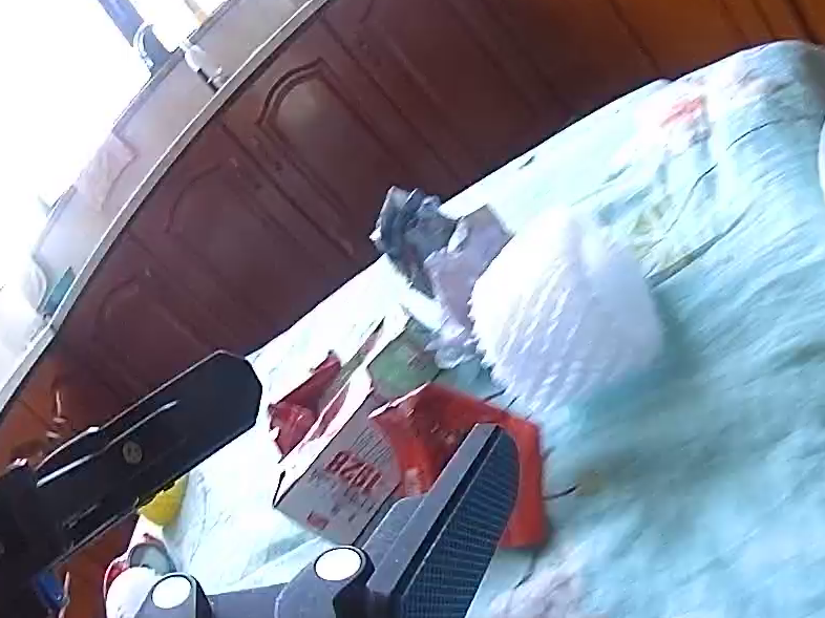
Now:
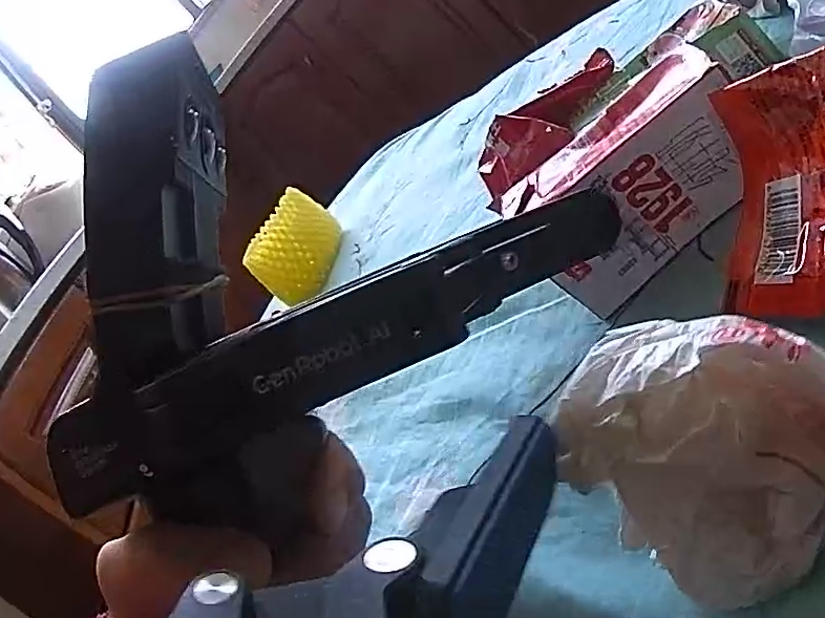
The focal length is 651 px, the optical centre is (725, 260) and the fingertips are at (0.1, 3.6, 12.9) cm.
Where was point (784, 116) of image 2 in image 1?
[402, 433]
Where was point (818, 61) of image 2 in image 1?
[405, 405]
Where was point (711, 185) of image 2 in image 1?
[387, 468]
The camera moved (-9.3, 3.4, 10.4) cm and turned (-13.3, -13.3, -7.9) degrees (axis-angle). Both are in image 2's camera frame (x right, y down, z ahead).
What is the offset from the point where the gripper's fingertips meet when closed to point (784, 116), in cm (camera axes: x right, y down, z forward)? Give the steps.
In image 1: (402, 433)
Lens distortion: too large to triangulate
Estimated depth ≈ 16.4 cm
Right of the camera = (x - centre x) * depth / focal length = (784 - 725) * 16.4 / 651 = 1.5 cm
Down from the camera = (y - centre y) * depth / focal length = (116 - 260) * 16.4 / 651 = -3.6 cm
From the fingertips = (right, down, depth) - fingertips = (1.5, -3.6, 16.4) - (0.1, 3.6, 12.9) = (1.4, -7.2, 3.5) cm
Between the fingers? no
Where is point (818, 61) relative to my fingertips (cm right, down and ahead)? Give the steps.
In image 1: (405, 405)
Lens distortion: too large to triangulate
Estimated depth ≈ 15.0 cm
Right of the camera ≈ 2.2 cm
Down from the camera ≈ -4.8 cm
From the fingertips = (right, down, depth) - fingertips = (2.2, -4.8, 15.0) - (0.1, 3.6, 12.9) = (2.1, -8.4, 2.1) cm
Between the fingers? no
